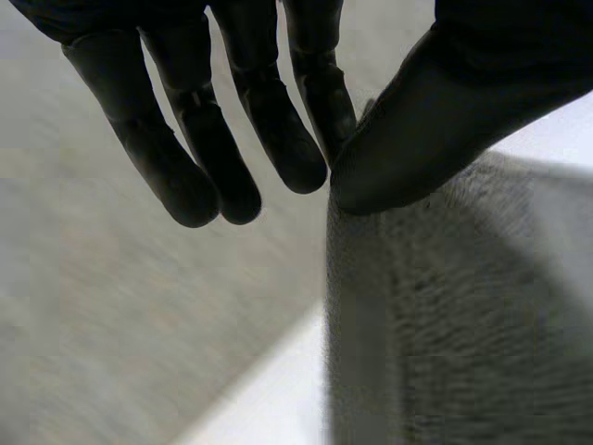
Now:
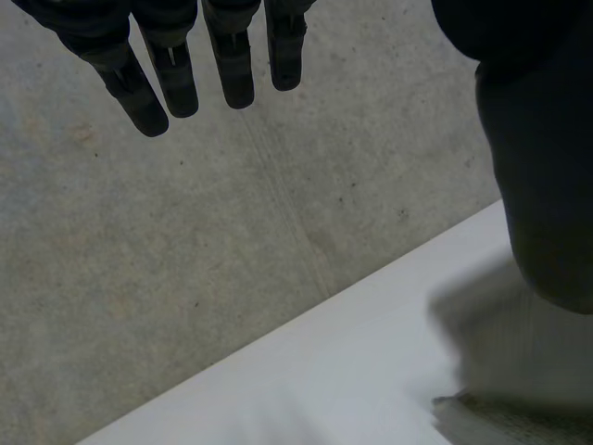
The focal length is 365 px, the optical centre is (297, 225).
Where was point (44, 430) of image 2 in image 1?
out of view
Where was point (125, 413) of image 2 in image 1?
[200, 419]
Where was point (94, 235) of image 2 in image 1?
[113, 257]
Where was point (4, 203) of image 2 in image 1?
[12, 250]
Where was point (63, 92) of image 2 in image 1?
[29, 114]
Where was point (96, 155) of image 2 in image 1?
[87, 172]
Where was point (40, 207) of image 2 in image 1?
[49, 243]
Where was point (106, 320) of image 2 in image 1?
[152, 337]
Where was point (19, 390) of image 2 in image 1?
[93, 424]
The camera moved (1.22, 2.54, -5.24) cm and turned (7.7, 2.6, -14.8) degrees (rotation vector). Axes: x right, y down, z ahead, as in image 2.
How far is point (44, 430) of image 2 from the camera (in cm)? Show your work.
Match in image 1: out of view, so can't triangulate
Depth ≈ 51.6 cm
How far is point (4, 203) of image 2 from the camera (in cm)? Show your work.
Match in image 1: (12, 250)
Lens distortion: small
Without the rotation = (12, 250) rotated by (-7.7, -2.6, 14.8) degrees = (-20, 222)
Disparity in x = -20 - 4 = -24 px
Pixels from centre = -20 - 297 = -317 px
Depth = (focal length * move right - pixels from centre * move ahead) / disparity = (365 * 1.22 - (-317) * (-5.24)) / (-24) = (445.3 - 1661.08) / (-24) = -1215.78 / (-24) = 50.7 cm
